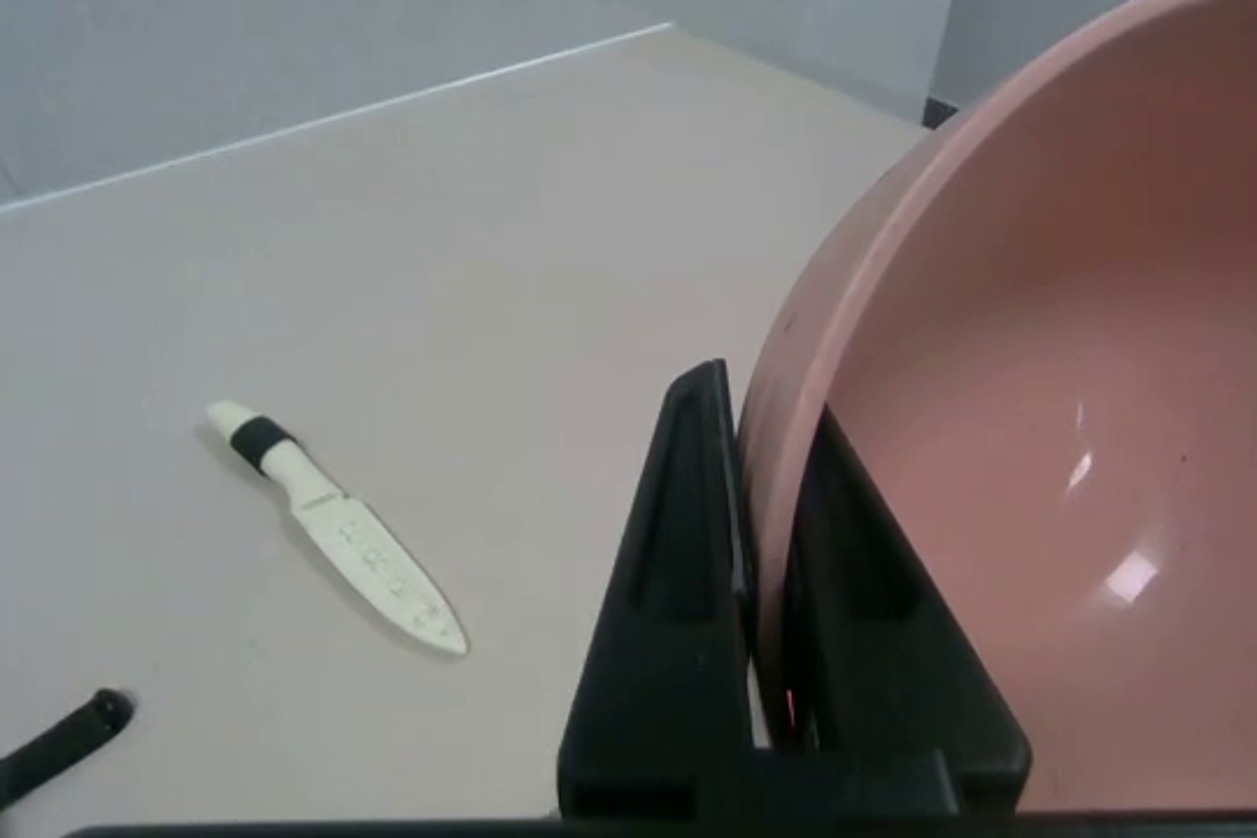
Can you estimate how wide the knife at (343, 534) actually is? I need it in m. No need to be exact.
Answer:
0.03
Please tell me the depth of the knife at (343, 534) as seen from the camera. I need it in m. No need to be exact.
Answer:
0.34
